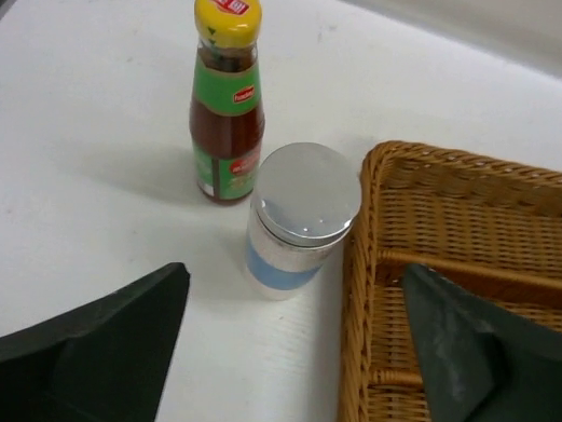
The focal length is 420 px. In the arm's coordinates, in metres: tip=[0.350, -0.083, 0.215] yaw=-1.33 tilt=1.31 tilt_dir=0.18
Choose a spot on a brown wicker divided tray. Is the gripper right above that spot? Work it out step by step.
Brown wicker divided tray: pixel (560, 247)
Where the gripper would land: (246, 350)
Gap right in the picture ≈ 0.298 m
Gap up in the picture ≈ 0.100 m
Picture right, in the arm's axes = (cos(yaw), sin(yaw)) = (cos(-1.33), sin(-1.33)) = (0.238, -0.971)
Picture up, in the arm's axes = (-sin(yaw), cos(yaw)) = (0.971, 0.238)
Move = gap right * picture right + gap up * picture up = 0.298 * (0.238, -0.971) + 0.100 * (0.971, 0.238) = (0.168, -0.266) m
New position = tip + move = (0.350, -0.083) + (0.168, -0.266) = (0.518, -0.349) m
Length of the move = sqrt(0.168^2 + (-0.266)^2) = 0.315 m
Lined up (within 0.02 m)? 0.315 >= 0.02, so no
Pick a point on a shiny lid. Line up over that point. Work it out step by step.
Shiny lid: pixel (306, 195)
Where the gripper would land: (246, 350)
Gap right in the picture ≈ 0.016 m
Gap up in the picture ≈ 0.060 m
Picture right, in the arm's axes = (cos(yaw), sin(yaw)) = (cos(-1.33), sin(-1.33)) = (0.238, -0.971)
Picture up, in the arm's axes = (-sin(yaw), cos(yaw)) = (0.971, 0.238)
Move = gap right * picture right + gap up * picture up = 0.016 * (0.238, -0.971) + 0.060 * (0.971, 0.238) = (0.062, -0.001) m
New position = tip + move = (0.350, -0.083) + (0.062, -0.001) = (0.412, -0.084) m
Length of the move = sqrt(0.062^2 + (-0.001)^2) = 0.062 m
Lined up before the move (within 0.02 m)? 0.062 >= 0.02, so no
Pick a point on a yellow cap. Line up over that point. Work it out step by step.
Yellow cap: pixel (227, 9)
Where the gripper would land: (246, 350)
Gap right in the picture ≈ -0.033 m
Gap up in the picture ≈ 0.134 m
Picture right, in the arm's axes = (cos(yaw), sin(yaw)) = (cos(-1.33), sin(-1.33)) = (0.238, -0.971)
Picture up, in the arm's axes = (-sin(yaw), cos(yaw)) = (0.971, 0.238)
Move = gap right * picture right + gap up * picture up = -0.033 * (0.238, -0.971) + 0.134 * (0.971, 0.238) = (0.122, 0.064) m
New position = tip + move = (0.350, -0.083) + (0.122, 0.064) = (0.472, -0.019) m
Length of the move = sqrt(0.122^2 + 0.064^2) = 0.138 m
Lined up before the move (within 0.02 m)? 0.138 >= 0.02, so no
